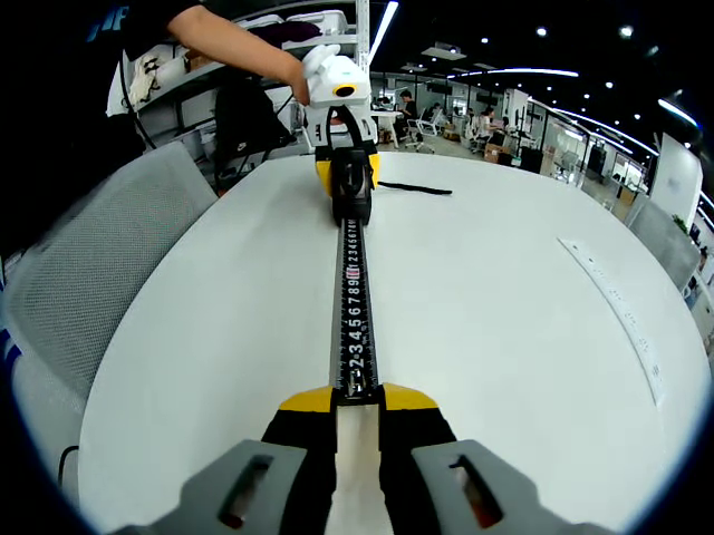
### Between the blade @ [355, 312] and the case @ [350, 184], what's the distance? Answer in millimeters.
Roughly 149mm.

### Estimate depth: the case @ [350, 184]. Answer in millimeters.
Roughly 243mm.

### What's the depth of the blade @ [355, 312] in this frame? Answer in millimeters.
Roughly 162mm.

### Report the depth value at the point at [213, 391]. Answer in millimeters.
Roughly 125mm.

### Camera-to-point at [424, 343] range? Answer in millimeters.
Roughly 159mm.

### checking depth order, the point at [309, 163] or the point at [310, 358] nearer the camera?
The point at [310, 358].

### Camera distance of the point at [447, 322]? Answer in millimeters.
Roughly 172mm.

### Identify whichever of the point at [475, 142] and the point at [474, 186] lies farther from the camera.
The point at [475, 142].

